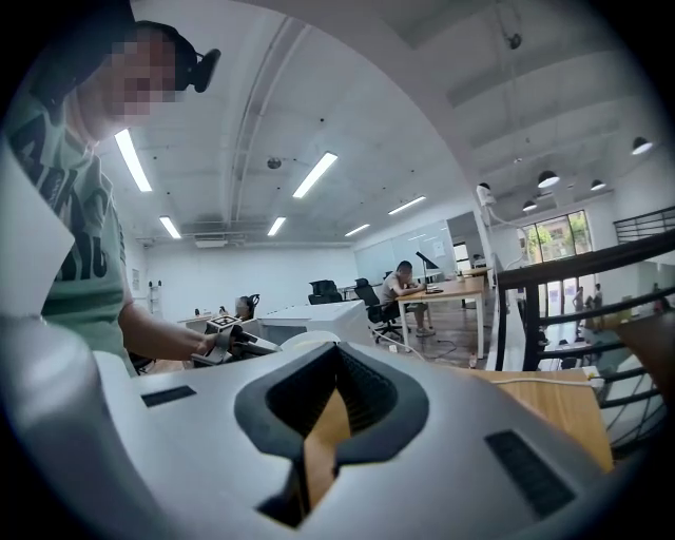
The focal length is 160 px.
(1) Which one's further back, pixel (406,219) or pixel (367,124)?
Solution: pixel (406,219)
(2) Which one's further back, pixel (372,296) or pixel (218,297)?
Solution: pixel (218,297)
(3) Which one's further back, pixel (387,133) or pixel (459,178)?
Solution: pixel (459,178)
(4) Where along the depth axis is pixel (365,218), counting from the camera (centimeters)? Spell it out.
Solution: six hundred forty-six centimetres
